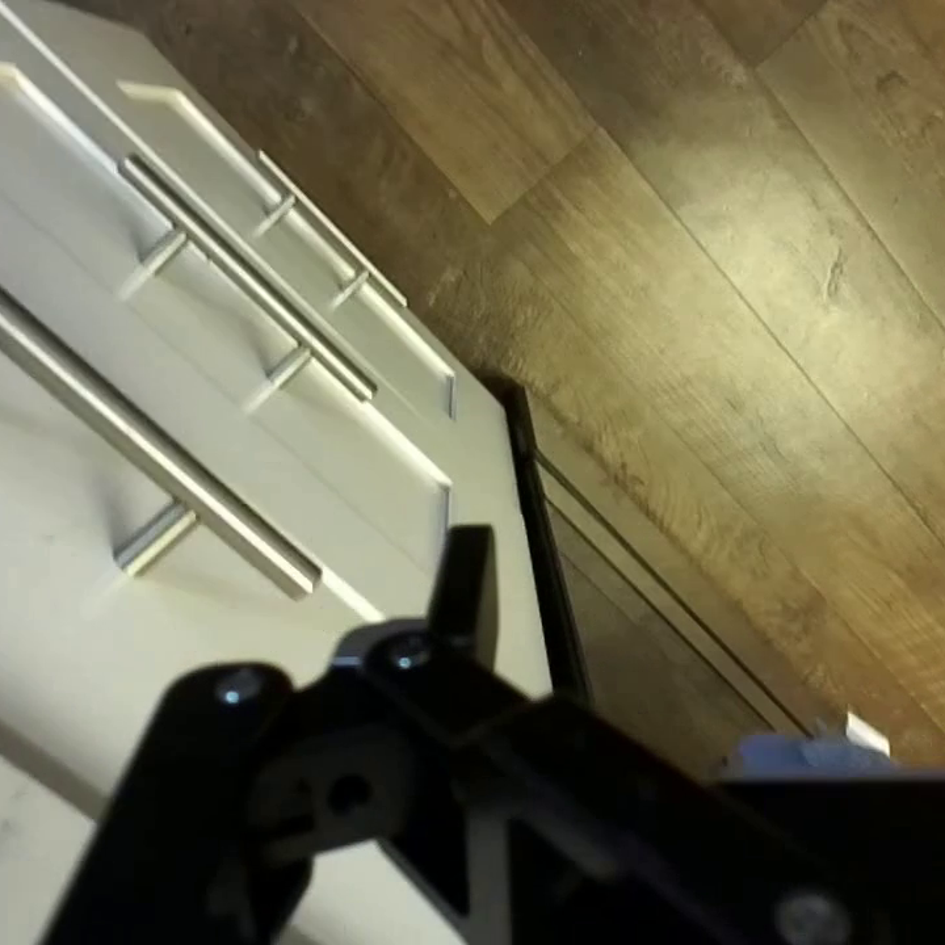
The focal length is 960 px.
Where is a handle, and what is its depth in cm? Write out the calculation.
Pixel: (139, 175)
Edge pixels: (124, 159), (374, 392)
Apparent size = √((374 − 124)² + (392 − 159)²) = 342 px
Real size ≈ 15.4 cm
Distance = focal length × real size / apparent size = 960 × 15.4 / 342 = 43.2 cm
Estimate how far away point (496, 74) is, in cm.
96.3
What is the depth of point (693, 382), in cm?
108.8
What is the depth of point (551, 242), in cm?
102.1
